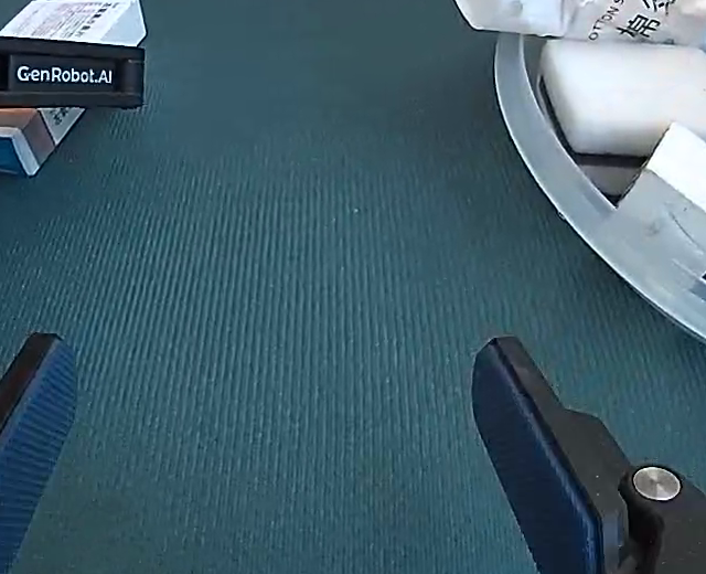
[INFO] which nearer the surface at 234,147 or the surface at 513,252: The surface at 513,252
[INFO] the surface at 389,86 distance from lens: 25.0 cm
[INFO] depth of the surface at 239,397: 17.3 cm
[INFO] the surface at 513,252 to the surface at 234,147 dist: 10.6 cm
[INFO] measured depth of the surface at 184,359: 18.1 cm
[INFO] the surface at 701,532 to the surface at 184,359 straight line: 14.0 cm
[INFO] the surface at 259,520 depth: 15.2 cm
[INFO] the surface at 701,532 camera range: 7.3 cm
